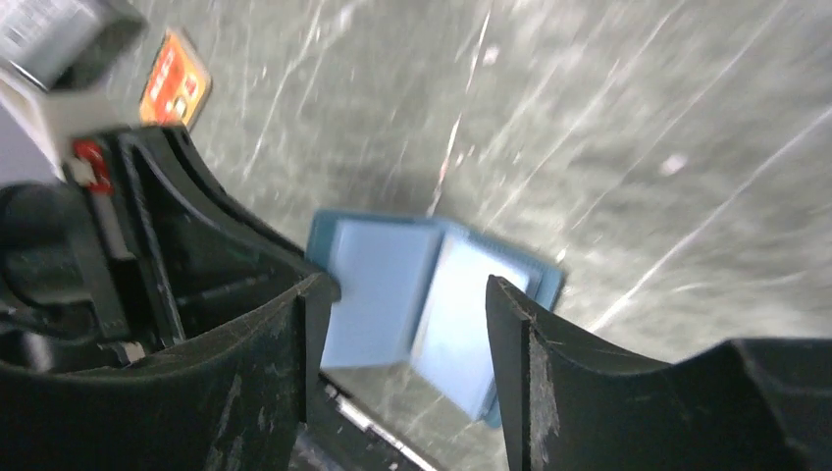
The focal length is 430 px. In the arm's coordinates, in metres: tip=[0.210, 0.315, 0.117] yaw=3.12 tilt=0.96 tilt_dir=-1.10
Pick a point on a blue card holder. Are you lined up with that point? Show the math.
Blue card holder: pixel (411, 265)
Going straight down, the gripper lands at: (522, 257)
Gap right in the image ≈ -0.058 m
Gap up in the image ≈ -0.005 m
Image right, in the arm's axes = (cos(yaw), sin(yaw)) = (cos(3.12), sin(3.12)) = (-1.000, 0.022)
Image up, in the arm's axes = (-sin(yaw), cos(yaw)) = (-0.022, -1.000)
Move = gap right × image right + gap up × image up = -0.058 × (-1.000, 0.022) + (-0.005) × (-0.022, -1.000) = (0.058, 0.004) m
Goal = tip + move = (0.210, 0.315) + (0.058, 0.004) = (0.268, 0.319) m
Length of the move = √(0.058² + 0.004²) = 0.058 m
Lined up (within 0.02 m)? 0.058 ≥ 0.02, so no
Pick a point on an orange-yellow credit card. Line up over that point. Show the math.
Orange-yellow credit card: pixel (178, 88)
Going straight down, the gripper lands at: (522, 257)
Gap right in the image ≈ -0.346 m
Gap up in the image ≈ 0.145 m
Image right, in the arm's axes = (cos(yaw), sin(yaw)) = (cos(3.12), sin(3.12)) = (-1.000, 0.022)
Image up, in the arm's axes = (-sin(yaw), cos(yaw)) = (-0.022, -1.000)
Move = gap right × image right + gap up × image up = -0.346 × (-1.000, 0.022) + 0.145 × (-0.022, -1.000) = (0.343, -0.153) m
Goal = tip + move = (0.210, 0.315) + (0.343, -0.153) = (0.553, 0.162) m
Length of the move = √(0.343² + (-0.153)²) = 0.376 m
Lined up before the move (within 0.02 m)? 0.376 ≥ 0.02, so no
